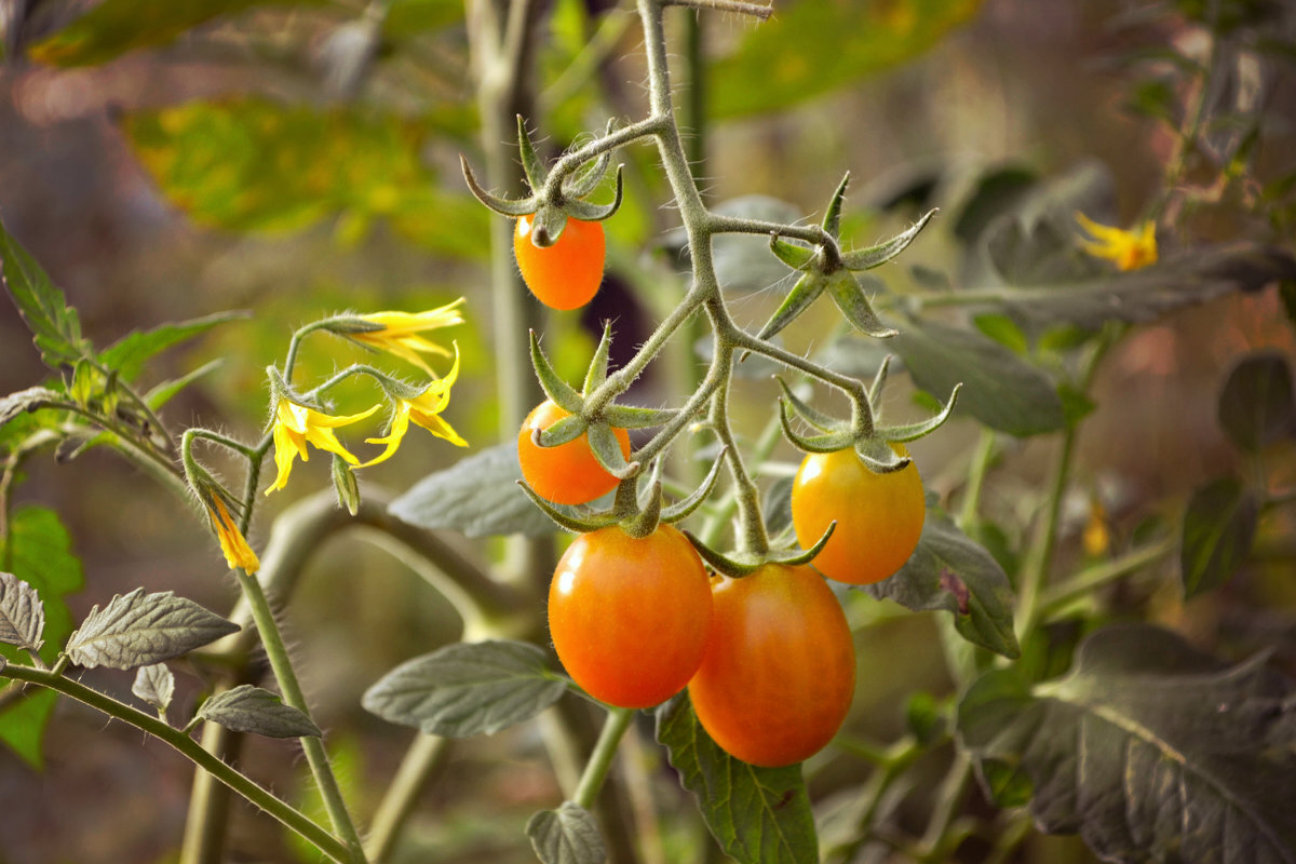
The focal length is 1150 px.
<question>Compare the depth of the green stem at x=602, y=757 and the yellow flower at x=420, y=417; which is closer to the camera?</question>
<answer>yellow flower</answer>
<question>Depth reading at the ripening tomato at x=773, y=667? In cm, please. Roughly is fine.</question>
<answer>16</answer>
<question>What depth does the camera see the serrated leaf at x=467, y=689 at? In cm, please. Roughly is fine.</question>
<answer>20</answer>
<question>How much further away from here is the spot at pixel x=996, y=703 than the spot at pixel x=664, y=634? In cm, please. Roughly is fine.</question>
<answer>8</answer>
<question>What's the range from the camera to the green sepal at x=883, y=247? In cm, please. Roughly is fine.</question>
<answer>16</answer>
<question>The spot at pixel x=541, y=464 or the spot at pixel x=1115, y=652, which one's closer?</question>
<answer>spot at pixel x=541, y=464</answer>
<question>Estimate the real-world distance between the ripening tomato at x=773, y=667 and the green stem at x=602, y=757. In cm, please. Roughly is fine.</question>
<answer>5</answer>
